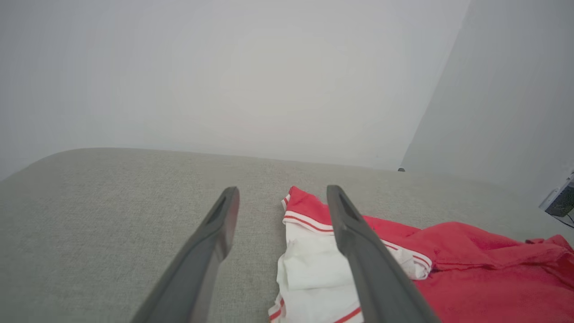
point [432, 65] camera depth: 24.7 inches
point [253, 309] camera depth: 7.4 inches
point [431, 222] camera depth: 12.8 inches
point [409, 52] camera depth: 23.7 inches
